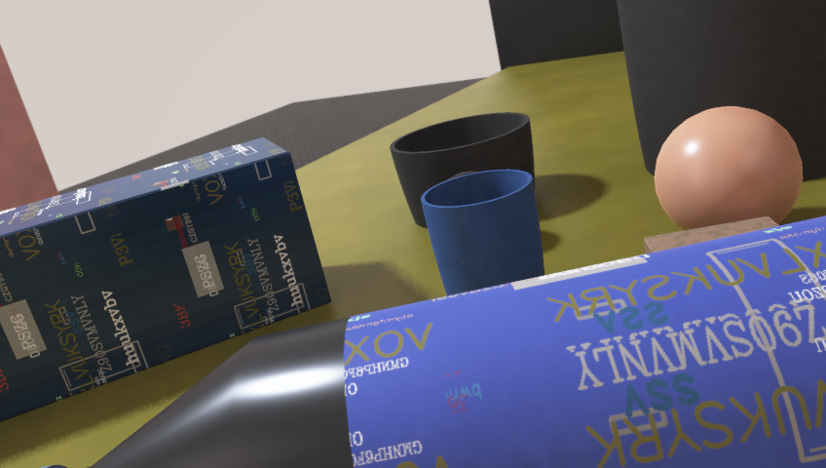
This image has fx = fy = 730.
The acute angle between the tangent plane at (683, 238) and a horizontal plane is 0°.
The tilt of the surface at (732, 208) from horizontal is 80°.
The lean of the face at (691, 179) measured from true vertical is 13°.
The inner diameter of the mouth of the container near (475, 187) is 4.1 centimetres.
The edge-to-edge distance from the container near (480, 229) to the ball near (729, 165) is 5.6 centimetres.
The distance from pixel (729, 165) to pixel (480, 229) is 10.0 centimetres.
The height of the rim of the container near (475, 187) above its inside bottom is 4.3 centimetres.
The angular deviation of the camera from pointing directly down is 71°.
